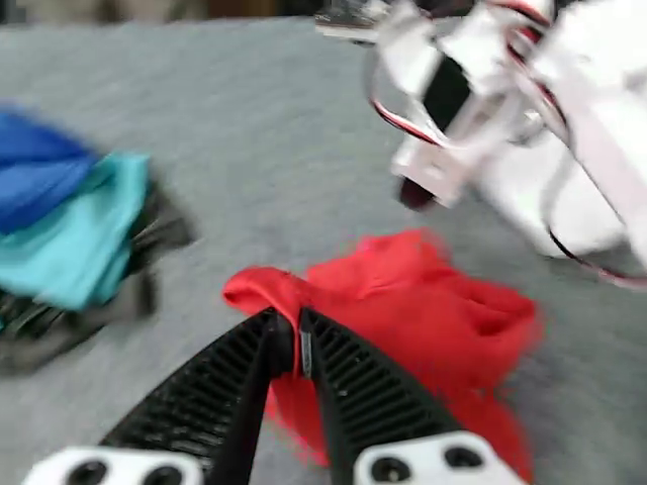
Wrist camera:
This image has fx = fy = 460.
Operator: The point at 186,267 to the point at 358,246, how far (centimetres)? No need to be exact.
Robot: roughly 14 cm
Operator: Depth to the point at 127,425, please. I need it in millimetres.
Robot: roughly 84 mm
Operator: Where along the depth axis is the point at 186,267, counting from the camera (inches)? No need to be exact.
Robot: roughly 14 in
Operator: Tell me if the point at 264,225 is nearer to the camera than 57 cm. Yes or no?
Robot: yes
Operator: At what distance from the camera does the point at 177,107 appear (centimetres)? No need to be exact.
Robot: roughly 45 cm
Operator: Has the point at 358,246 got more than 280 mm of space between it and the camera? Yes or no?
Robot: yes
